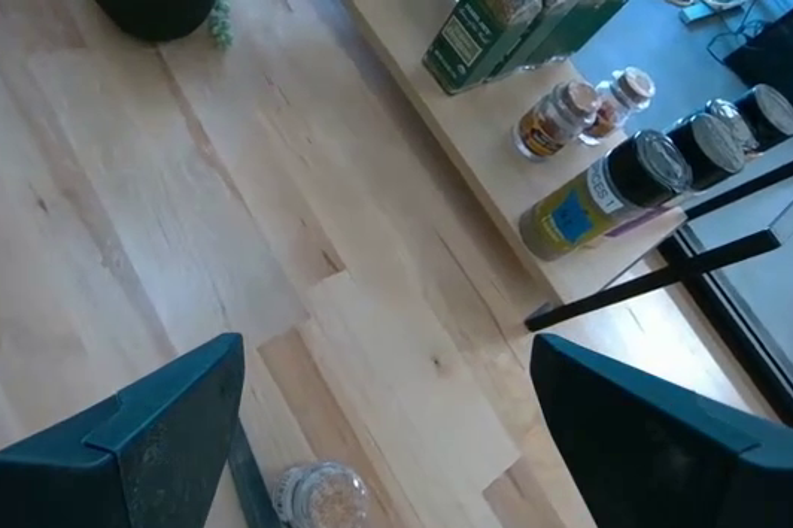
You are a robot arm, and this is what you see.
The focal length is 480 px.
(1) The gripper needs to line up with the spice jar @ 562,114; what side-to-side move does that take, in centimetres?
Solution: Approximately 15.3 cm to the right.
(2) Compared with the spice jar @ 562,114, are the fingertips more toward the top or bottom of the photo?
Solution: The fingertips are closer to the bottom edge than the spice jar @ 562,114.
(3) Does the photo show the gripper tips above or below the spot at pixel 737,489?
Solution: In the photo, the gripper tips are above the spot at pixel 737,489.
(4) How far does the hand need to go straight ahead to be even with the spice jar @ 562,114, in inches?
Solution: About 11.1 in along the axis.
